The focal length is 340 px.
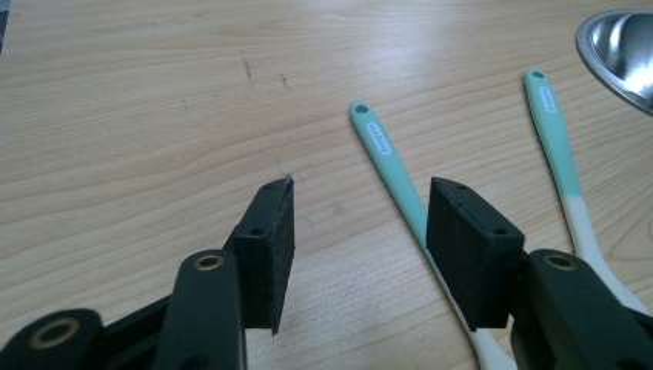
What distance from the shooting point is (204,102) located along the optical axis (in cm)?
20.6

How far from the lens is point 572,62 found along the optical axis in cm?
24.6

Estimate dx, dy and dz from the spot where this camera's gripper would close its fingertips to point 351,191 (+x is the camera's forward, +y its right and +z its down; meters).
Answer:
(0.061, 0.003, -0.004)

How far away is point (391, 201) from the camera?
0.172 metres

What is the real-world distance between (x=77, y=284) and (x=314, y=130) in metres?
0.137

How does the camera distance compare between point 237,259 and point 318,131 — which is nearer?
point 237,259

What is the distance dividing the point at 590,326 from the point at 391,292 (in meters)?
0.099

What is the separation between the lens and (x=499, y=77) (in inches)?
9.14

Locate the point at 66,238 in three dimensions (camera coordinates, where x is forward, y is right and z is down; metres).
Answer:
(0.155, -0.121, 0.025)

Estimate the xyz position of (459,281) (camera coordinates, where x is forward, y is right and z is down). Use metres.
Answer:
(0.086, 0.034, 0.025)

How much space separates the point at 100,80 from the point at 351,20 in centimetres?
18.3

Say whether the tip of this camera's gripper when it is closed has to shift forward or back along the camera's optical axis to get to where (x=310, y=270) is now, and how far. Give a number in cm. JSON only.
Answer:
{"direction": "forward", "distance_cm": 3.7}

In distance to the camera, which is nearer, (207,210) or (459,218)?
(459,218)

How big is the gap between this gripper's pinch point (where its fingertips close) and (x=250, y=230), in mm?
48

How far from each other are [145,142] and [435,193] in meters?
0.162

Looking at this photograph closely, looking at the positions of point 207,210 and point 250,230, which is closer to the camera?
point 250,230

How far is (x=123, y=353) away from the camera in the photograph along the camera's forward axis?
2.37 inches

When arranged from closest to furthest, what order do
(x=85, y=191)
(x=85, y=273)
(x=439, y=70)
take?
(x=85, y=273), (x=85, y=191), (x=439, y=70)

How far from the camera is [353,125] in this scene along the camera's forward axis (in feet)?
0.656

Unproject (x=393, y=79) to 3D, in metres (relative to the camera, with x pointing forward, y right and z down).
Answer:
(0.226, 0.045, -0.071)

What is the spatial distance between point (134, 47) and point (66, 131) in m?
0.081

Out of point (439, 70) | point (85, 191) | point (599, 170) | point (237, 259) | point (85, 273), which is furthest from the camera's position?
point (439, 70)

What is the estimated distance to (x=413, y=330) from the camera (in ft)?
0.454

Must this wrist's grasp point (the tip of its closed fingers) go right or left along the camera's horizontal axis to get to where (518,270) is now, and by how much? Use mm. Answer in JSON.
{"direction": "right", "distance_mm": 32}

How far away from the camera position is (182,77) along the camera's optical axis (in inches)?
8.55

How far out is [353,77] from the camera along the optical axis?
8.84 inches

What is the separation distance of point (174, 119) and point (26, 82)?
0.103 metres
